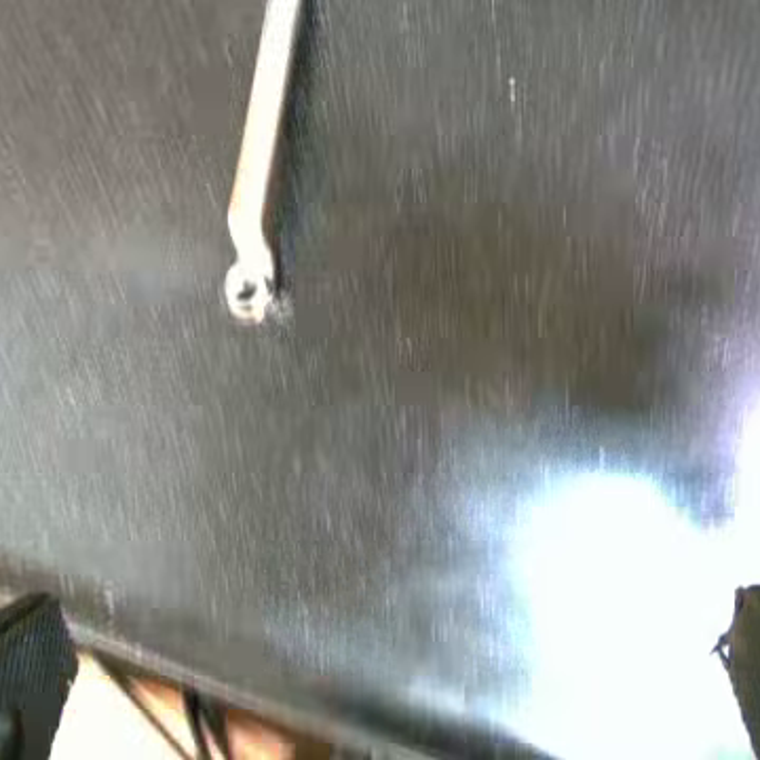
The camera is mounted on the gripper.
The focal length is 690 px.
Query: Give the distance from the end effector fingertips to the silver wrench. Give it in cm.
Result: 19.2
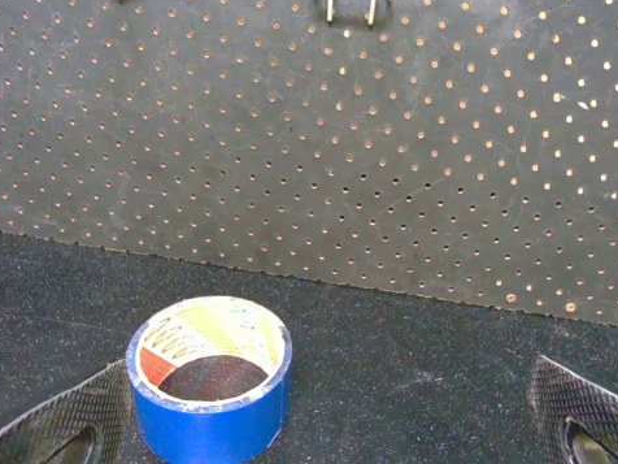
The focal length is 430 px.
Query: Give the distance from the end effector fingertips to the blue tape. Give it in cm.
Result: 14.8
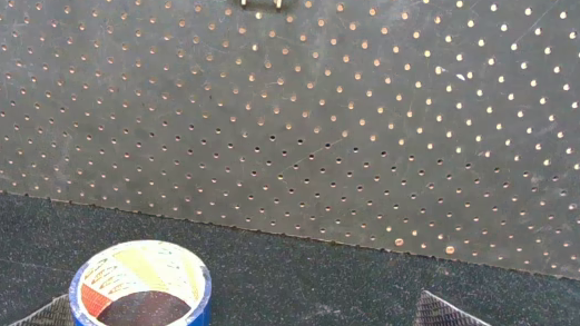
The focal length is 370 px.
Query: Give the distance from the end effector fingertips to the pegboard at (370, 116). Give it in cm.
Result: 26.2
